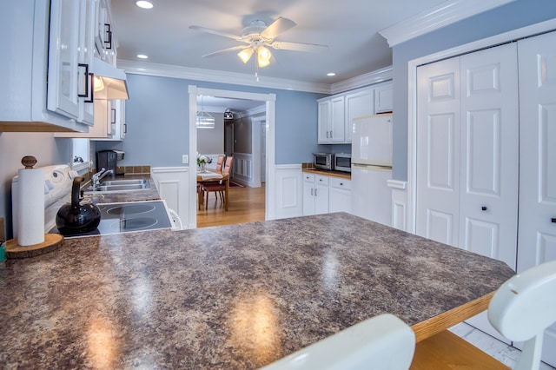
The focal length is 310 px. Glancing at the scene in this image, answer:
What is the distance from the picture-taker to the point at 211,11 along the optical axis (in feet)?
8.17

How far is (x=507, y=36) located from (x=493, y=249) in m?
1.40

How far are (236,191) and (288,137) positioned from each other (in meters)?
3.69

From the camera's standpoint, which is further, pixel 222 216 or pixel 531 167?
pixel 222 216

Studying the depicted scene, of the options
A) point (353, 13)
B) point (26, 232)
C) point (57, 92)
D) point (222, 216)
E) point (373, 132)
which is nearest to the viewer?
point (57, 92)

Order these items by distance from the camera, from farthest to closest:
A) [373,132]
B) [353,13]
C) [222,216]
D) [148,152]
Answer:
[222,216], [148,152], [373,132], [353,13]

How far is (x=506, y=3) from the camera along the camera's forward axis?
79.0 inches

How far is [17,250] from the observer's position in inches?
40.8

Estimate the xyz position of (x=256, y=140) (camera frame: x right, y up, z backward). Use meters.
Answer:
(-0.63, 1.33, -9.17)

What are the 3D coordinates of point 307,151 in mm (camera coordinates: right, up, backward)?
(505, 564, -5219)

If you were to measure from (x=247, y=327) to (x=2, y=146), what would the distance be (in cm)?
121

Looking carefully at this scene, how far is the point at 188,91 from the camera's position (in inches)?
168

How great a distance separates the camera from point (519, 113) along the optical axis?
1936 millimetres

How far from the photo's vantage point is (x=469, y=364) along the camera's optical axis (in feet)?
2.85

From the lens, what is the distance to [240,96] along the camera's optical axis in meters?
4.57

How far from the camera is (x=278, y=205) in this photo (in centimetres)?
502

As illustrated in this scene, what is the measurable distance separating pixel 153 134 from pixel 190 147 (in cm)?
51

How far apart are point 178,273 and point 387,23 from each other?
271cm

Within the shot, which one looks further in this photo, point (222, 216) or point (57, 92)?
point (222, 216)

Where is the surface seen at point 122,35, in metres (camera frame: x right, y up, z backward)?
(-1.51, 1.46, -3.01)

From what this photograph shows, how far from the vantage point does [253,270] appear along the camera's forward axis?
94cm

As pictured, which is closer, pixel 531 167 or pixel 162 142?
pixel 531 167

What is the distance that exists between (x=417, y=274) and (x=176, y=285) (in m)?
0.69
